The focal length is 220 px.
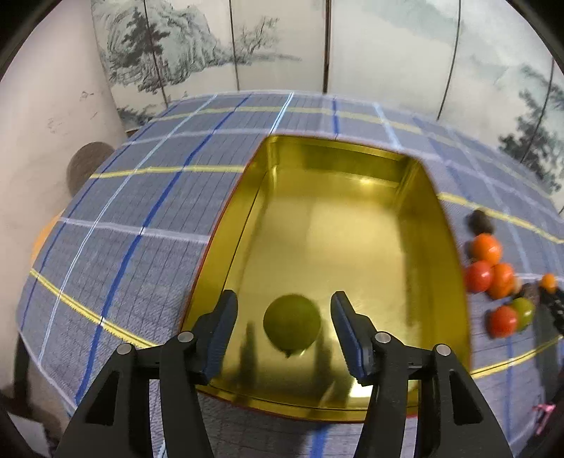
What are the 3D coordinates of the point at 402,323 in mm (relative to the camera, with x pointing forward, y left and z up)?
(144, -95, -67)

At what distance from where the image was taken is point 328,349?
0.138 metres

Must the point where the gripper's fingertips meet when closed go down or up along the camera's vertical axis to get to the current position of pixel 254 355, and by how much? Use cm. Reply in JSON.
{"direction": "down", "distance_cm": 4.7}

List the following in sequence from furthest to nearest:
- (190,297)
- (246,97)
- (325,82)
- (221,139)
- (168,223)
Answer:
(325,82) → (246,97) → (221,139) → (168,223) → (190,297)

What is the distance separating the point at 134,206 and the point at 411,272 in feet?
1.049

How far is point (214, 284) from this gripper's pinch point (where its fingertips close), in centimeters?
4.8

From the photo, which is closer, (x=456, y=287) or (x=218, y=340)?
(x=218, y=340)

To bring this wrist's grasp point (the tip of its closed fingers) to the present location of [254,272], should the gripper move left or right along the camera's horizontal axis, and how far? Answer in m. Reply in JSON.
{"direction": "left", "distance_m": 0.022}

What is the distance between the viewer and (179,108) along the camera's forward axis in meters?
0.436

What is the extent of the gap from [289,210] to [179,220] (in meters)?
0.116

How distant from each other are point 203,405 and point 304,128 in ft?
1.239

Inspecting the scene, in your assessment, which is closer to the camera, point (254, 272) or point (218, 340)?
point (218, 340)

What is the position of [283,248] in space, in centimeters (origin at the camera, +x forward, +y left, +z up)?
(18.8, -0.1, -0.8)

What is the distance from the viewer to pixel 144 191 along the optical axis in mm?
244

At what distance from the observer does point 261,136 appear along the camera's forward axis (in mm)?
307

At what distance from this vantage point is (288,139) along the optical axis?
0.700ft

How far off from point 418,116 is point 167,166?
576 mm

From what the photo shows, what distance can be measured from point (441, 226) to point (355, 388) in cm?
14.9

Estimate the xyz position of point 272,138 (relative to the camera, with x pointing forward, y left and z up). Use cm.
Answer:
(21.1, 1.0, 10.5)

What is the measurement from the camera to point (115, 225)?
0.211 metres

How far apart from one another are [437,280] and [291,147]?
0.196m

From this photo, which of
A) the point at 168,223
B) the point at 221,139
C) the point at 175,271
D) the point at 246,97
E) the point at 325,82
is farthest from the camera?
the point at 325,82

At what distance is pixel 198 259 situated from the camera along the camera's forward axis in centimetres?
18.3

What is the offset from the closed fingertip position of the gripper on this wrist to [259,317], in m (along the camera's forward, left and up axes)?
(0.022, 0.017, -0.024)

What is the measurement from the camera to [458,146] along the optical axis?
1.085 ft

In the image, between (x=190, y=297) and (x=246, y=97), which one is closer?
(x=190, y=297)

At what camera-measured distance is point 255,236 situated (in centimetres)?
19.4
